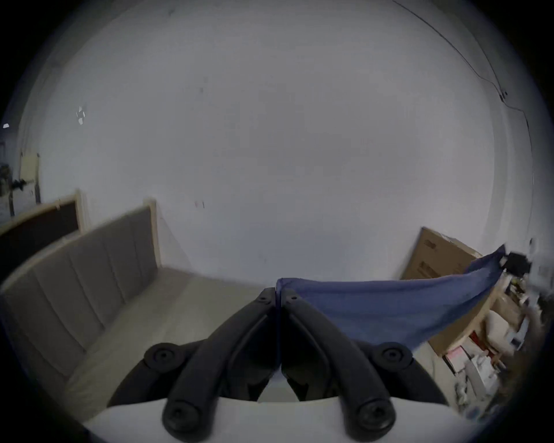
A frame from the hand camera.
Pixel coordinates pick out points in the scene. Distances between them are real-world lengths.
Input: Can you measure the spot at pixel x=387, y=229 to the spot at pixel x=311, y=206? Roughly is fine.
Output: About 18 inches.
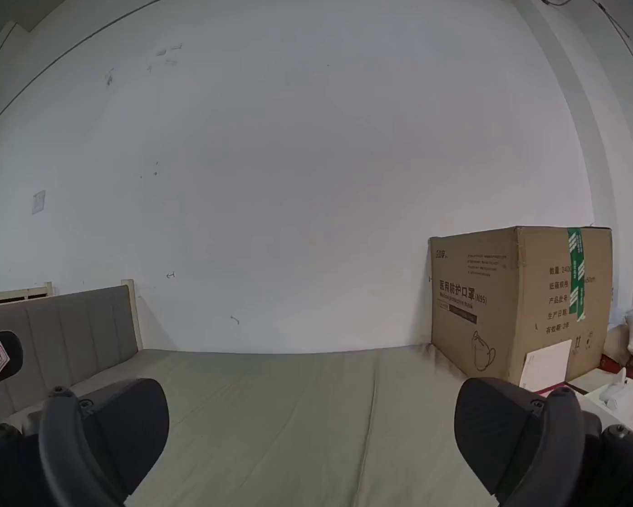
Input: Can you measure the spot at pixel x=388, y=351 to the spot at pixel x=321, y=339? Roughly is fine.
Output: About 12 inches.
